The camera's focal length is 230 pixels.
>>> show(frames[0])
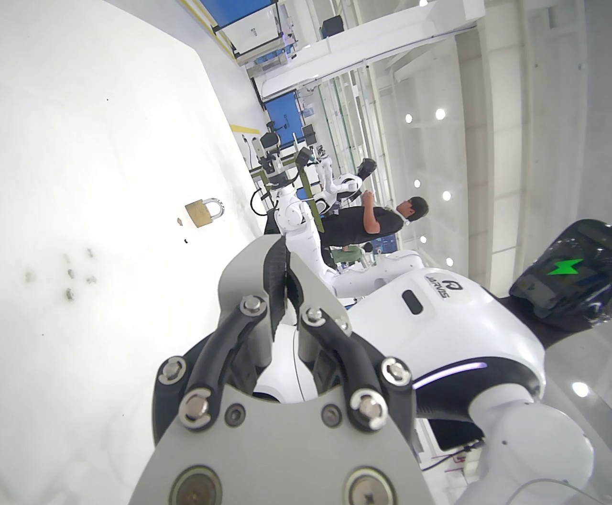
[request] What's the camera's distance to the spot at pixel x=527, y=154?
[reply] Around 275.8 centimeters.
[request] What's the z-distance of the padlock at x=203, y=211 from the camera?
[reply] Around 40.1 centimeters.
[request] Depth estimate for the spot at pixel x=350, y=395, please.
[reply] Around 6.3 centimeters.
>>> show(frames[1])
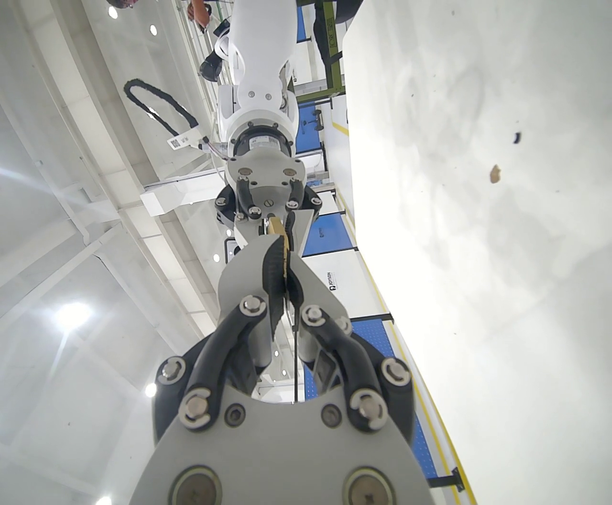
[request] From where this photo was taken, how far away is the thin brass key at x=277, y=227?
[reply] Around 14.7 centimeters.
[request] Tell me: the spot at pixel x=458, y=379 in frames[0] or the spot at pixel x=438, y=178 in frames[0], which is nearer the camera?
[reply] The spot at pixel x=458, y=379 in frames[0].
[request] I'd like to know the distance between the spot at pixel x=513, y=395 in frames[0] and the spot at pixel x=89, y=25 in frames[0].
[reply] Around 80.8 centimeters.
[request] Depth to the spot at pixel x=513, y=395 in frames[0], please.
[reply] Around 31.0 centimeters.
